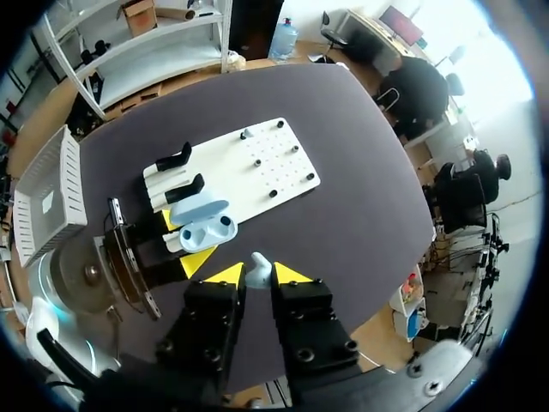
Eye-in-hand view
How far away from the viewer does the spot at pixel (172,144) sit?
(1) 0.545m (2) 0.170m (3) 0.095m (4) 0.305m
Answer: (4) 0.305m
How far is the spot at pixel (396,301) to the spot at pixel (172,144)?
(1) 3.018m (2) 5.712m (3) 1.595m
Answer: (3) 1.595m
Say whether the spot at pixel (150,275) is located less than 0.36m from the camera that shot this.
(1) No (2) Yes
Answer: (2) Yes
I want to know how far the spot at pixel (379,100) is from the camera.
(1) 1.145m (2) 1.960m
Answer: (1) 1.145m
Taking 0.1m as the threshold, is the spot at pixel (310,261) beyond it from the camera?
(1) Yes (2) No
Answer: (1) Yes
Distance of the spot at pixel (396,301) from the lens?
(1) 0.654m (2) 0.323m (3) 0.931m (4) 0.459m
Answer: (3) 0.931m
Between the spot at pixel (150,275) and the spot at pixel (224,296), how far is it?
(1) 0.198m (2) 0.124m
Answer: (2) 0.124m
